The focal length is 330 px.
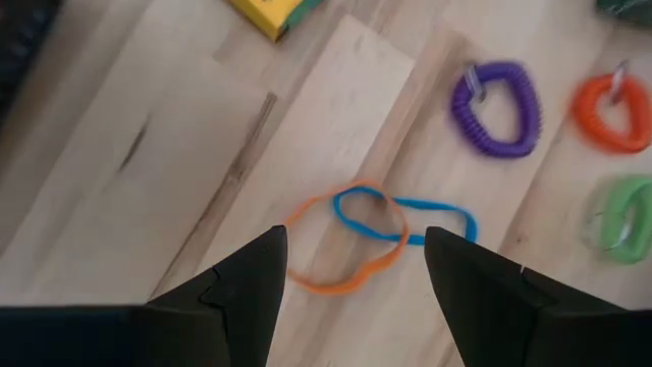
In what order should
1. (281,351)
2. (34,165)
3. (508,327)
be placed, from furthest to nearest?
1. (281,351)
2. (34,165)
3. (508,327)

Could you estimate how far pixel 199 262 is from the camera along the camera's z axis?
14.6 cm

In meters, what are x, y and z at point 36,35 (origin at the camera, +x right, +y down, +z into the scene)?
(-0.108, -0.056, 0.121)

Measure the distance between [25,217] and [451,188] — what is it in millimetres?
190

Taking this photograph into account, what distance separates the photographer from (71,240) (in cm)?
13.4

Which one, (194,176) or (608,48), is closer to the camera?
(194,176)

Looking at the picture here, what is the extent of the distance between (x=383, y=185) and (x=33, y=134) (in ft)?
0.488

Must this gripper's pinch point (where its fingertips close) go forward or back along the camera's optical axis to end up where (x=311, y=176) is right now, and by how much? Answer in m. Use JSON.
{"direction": "forward", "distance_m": 0.045}

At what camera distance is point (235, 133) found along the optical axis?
0.478 ft

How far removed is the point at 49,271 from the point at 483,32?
228 millimetres

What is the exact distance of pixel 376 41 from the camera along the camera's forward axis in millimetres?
157

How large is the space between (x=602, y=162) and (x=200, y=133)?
223 millimetres

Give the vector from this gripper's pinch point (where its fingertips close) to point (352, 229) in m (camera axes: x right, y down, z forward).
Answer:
(0.002, 0.002, 0.051)

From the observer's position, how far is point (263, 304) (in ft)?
0.265

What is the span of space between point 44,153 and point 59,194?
0.017m

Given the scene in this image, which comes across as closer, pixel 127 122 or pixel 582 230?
pixel 127 122

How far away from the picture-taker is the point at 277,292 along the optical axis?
9.4 cm

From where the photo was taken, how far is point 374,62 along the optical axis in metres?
0.157

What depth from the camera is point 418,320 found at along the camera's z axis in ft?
0.564

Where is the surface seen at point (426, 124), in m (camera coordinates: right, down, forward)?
(0.049, -0.031, 0.166)

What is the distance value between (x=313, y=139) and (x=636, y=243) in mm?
207

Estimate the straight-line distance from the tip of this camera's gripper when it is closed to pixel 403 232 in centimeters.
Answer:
6.2

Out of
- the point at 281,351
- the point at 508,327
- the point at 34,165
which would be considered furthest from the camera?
the point at 281,351

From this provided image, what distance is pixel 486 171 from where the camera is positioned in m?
0.175

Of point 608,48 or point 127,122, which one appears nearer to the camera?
point 127,122

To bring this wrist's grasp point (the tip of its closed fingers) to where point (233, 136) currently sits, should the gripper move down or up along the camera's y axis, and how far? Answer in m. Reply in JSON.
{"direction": "up", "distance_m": 0.041}

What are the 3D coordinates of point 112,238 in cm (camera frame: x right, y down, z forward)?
(-9.1, 2.2, 13.7)
